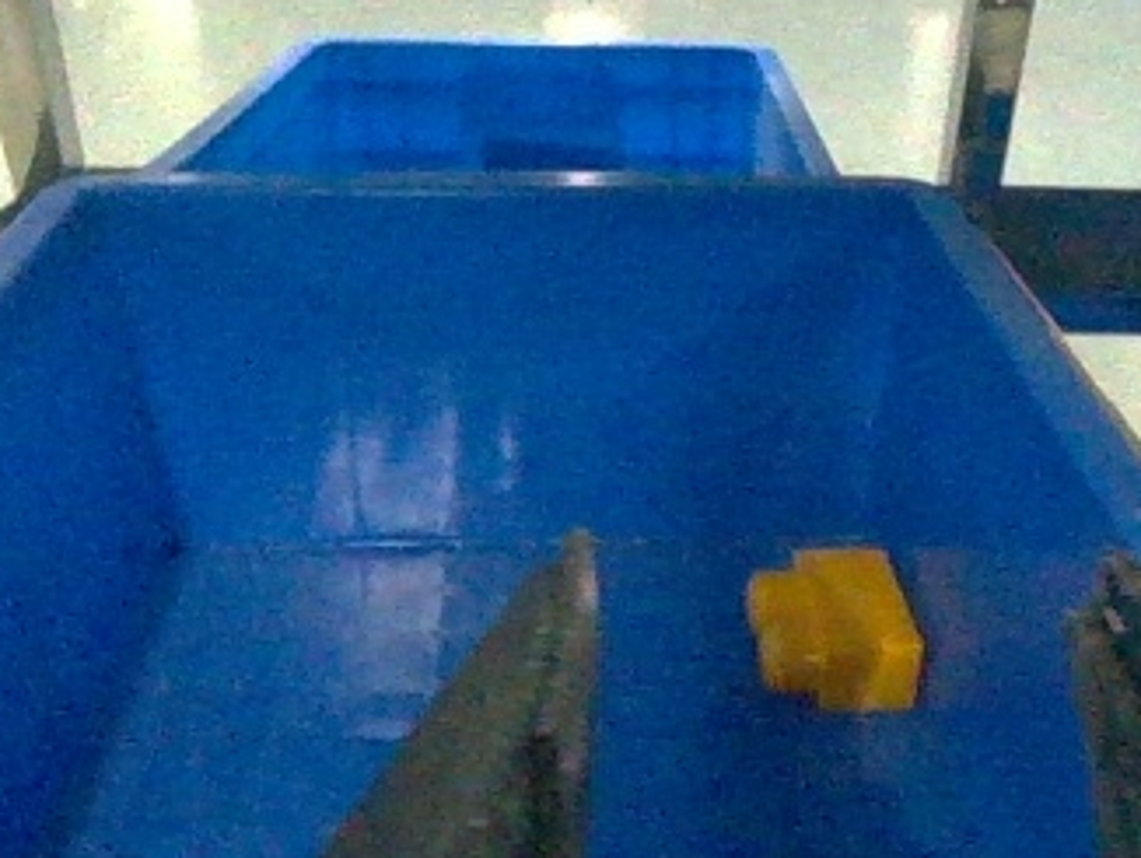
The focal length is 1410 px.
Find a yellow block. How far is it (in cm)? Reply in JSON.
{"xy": [841, 628], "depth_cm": 53.5}
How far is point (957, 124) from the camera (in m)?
1.00
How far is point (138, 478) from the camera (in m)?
0.57
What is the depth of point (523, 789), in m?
0.08
